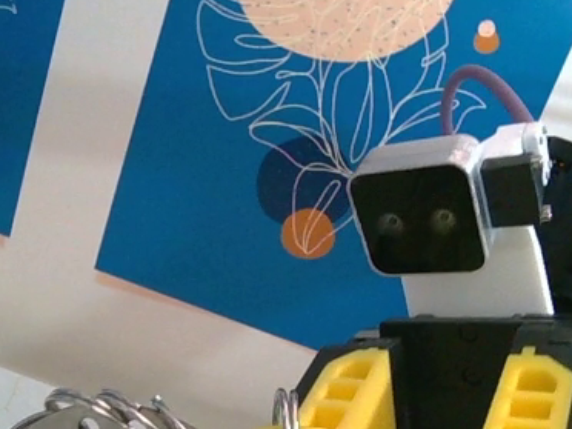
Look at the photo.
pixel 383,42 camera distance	644 mm
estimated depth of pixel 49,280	737 mm
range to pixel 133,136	689 mm
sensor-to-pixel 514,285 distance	205 mm
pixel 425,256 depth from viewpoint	206 mm
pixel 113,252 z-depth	722 mm
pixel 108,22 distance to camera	664 mm
